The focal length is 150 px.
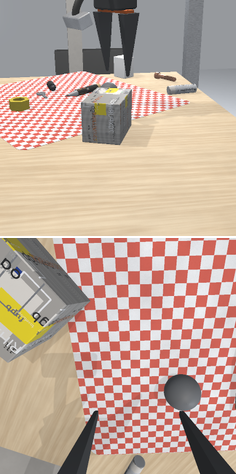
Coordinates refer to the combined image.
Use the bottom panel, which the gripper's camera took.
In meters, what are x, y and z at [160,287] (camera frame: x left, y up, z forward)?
(-0.045, 0.072, 0.157)

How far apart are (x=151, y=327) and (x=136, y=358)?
0.043m

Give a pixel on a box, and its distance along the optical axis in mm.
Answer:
(20,295), 103 mm

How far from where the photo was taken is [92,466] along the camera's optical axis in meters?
0.272

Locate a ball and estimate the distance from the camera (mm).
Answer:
(182,392), 159 mm

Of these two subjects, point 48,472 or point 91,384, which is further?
point 48,472

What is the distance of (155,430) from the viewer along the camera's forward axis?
233mm

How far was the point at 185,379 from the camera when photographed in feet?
0.546

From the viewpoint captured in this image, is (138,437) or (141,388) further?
(138,437)

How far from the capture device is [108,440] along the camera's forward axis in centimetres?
24.6

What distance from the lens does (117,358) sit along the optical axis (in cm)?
19.1

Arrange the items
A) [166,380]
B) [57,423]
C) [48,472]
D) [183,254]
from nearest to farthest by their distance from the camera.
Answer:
[183,254], [166,380], [57,423], [48,472]

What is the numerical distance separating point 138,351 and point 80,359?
0.071m

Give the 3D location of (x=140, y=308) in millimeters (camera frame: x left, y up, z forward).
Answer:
(-25, 53, 167)

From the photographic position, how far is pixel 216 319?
165 mm

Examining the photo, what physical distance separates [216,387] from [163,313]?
12.8 centimetres

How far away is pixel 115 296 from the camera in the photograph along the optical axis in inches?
6.47

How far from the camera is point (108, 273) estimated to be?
0.157m

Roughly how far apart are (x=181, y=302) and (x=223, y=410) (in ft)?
0.562
